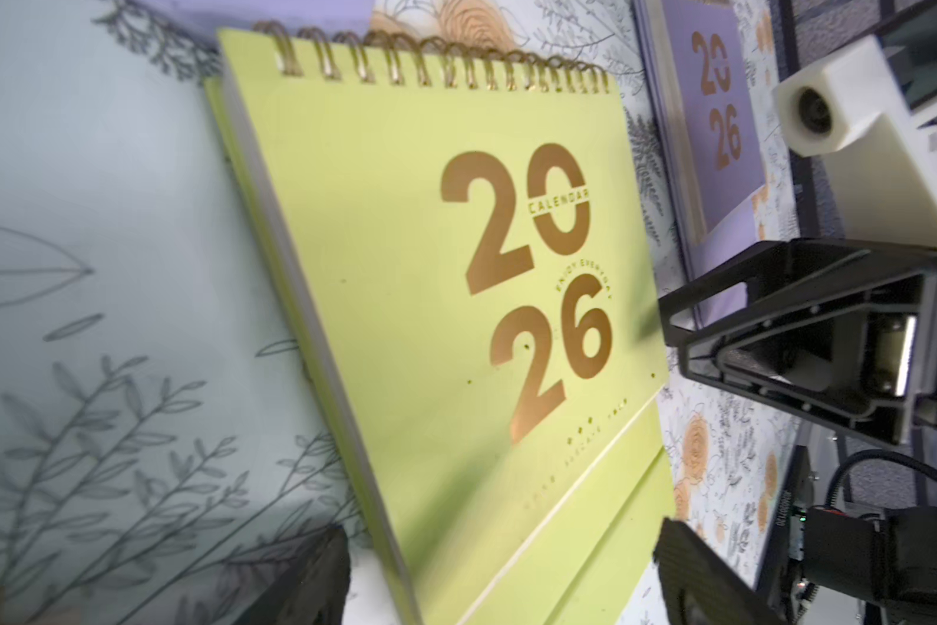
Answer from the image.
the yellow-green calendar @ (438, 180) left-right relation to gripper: Left
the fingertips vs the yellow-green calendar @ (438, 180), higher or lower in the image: Lower
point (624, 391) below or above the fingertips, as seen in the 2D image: Above
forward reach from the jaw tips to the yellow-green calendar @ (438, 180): 4.4 cm
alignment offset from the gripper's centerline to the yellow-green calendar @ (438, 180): 1.6 cm to the left, 7.1 cm up
